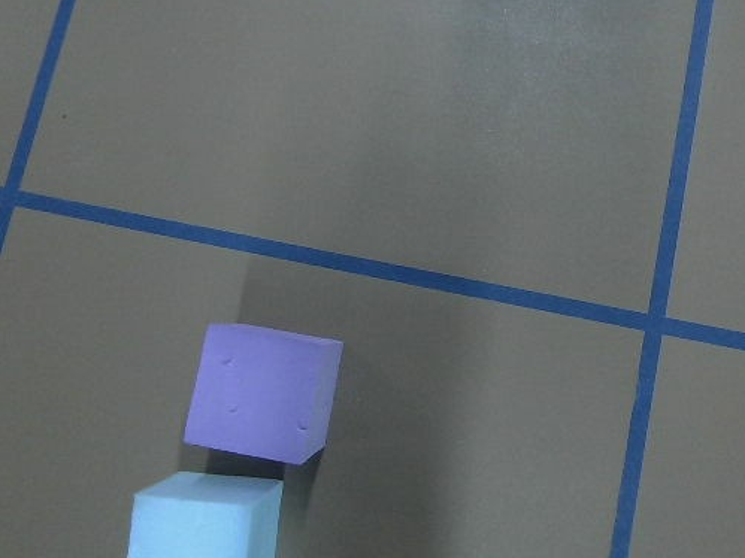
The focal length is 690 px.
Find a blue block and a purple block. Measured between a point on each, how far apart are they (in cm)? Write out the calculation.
Blue block: pixel (202, 528), depth ≈ 33.4 cm
Purple block: pixel (265, 393), depth ≈ 34.6 cm
Offset across the image ≈ 6.9 cm
Depth offset = 34.6 − 33.4 = 1.2 cm
Distance = √(offset across the image² + depth offset²) = √(6.9² + 1.2²) = 7.0 cm
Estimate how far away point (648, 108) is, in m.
0.419
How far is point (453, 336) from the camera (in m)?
0.404
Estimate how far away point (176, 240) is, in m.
0.422
